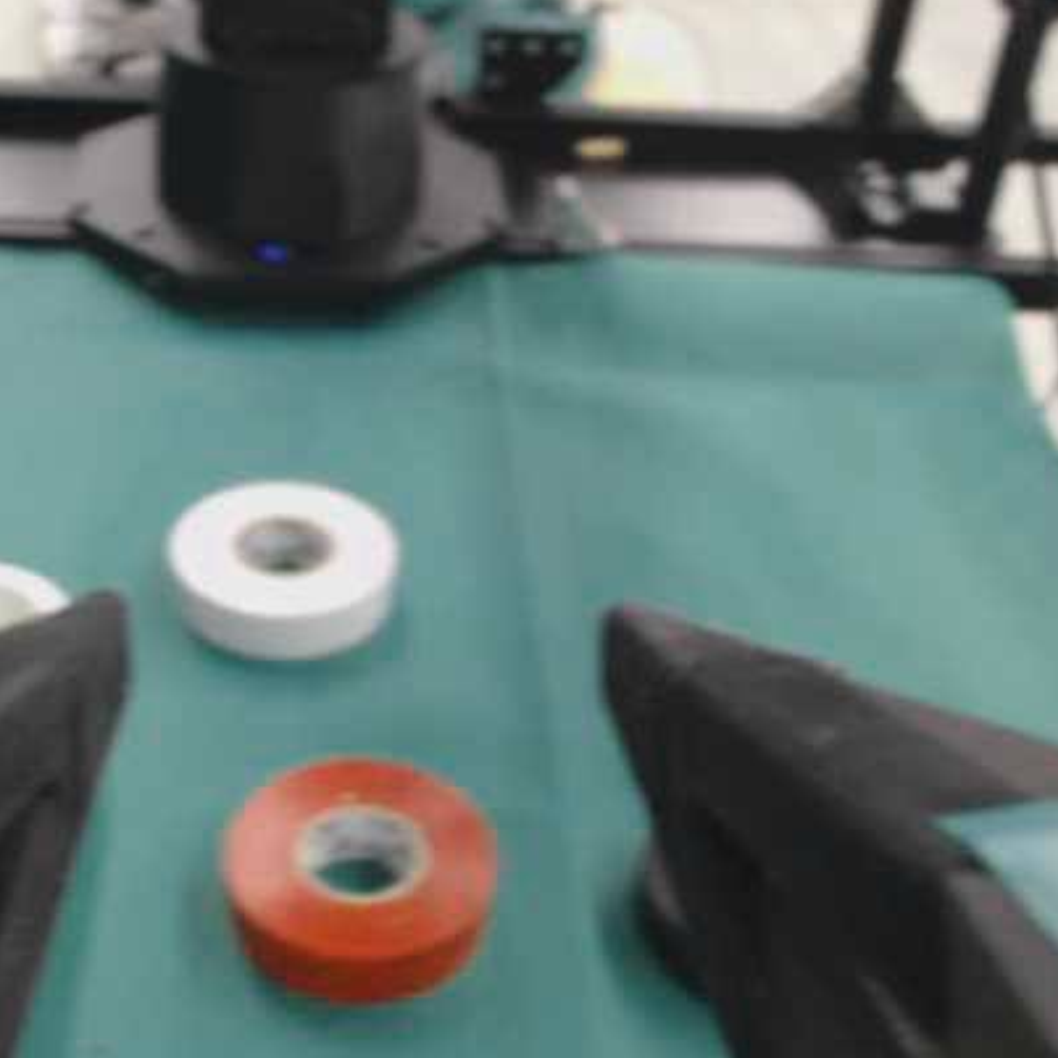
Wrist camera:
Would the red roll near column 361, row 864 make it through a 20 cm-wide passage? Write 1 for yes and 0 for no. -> 1
